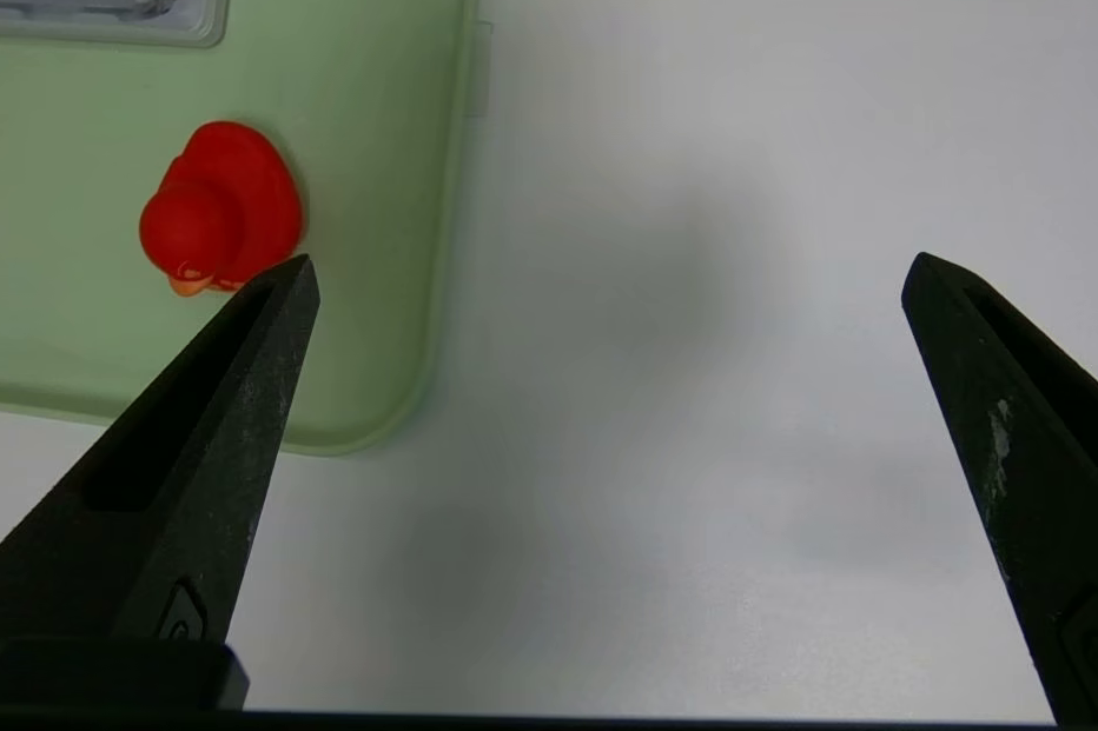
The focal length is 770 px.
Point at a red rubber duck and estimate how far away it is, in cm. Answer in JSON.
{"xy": [224, 220], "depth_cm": 21.4}
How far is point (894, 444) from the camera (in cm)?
21.7
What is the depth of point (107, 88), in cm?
25.6
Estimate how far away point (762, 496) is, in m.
0.22
